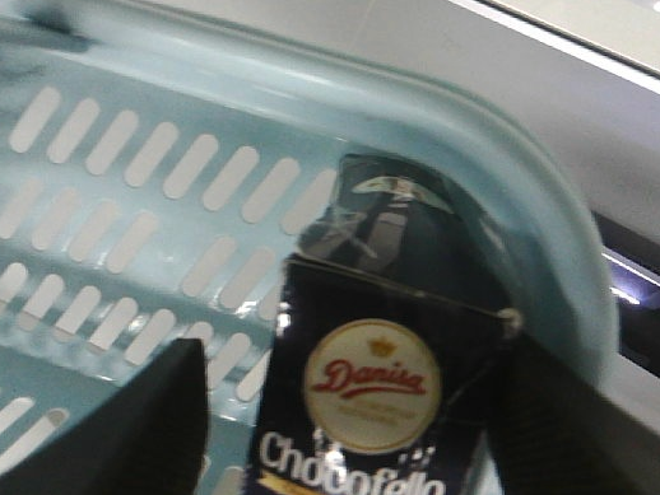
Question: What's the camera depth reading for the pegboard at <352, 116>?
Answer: not in this picture

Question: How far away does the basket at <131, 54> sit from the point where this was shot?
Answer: 13.2 centimeters

